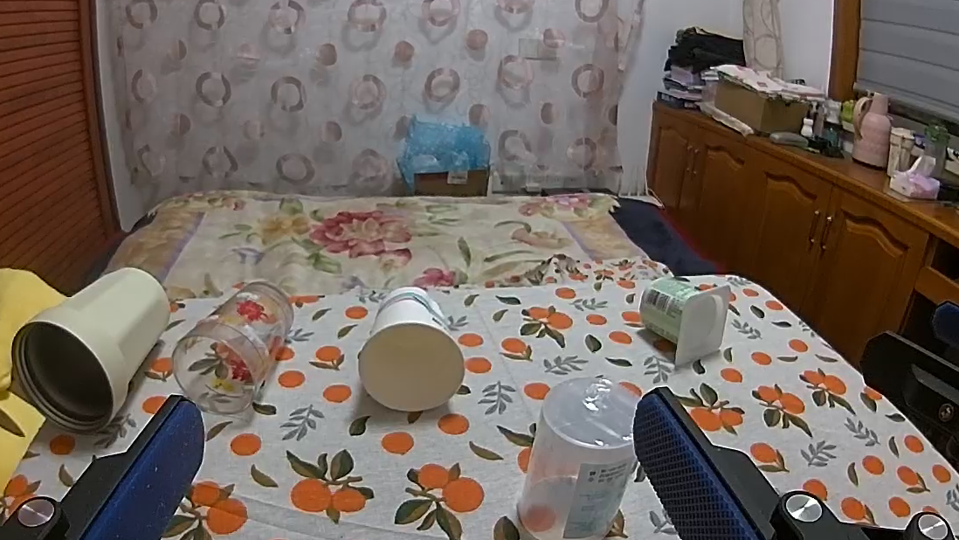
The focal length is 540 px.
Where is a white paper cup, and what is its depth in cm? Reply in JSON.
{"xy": [410, 360], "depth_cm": 34.9}
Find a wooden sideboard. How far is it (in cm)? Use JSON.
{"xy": [858, 211], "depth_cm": 111.9}
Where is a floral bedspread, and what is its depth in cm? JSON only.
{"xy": [387, 238], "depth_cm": 134.7}
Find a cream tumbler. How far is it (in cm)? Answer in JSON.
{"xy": [90, 347], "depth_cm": 29.1}
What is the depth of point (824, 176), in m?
1.25
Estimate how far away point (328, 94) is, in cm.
214.3
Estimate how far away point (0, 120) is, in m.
0.77
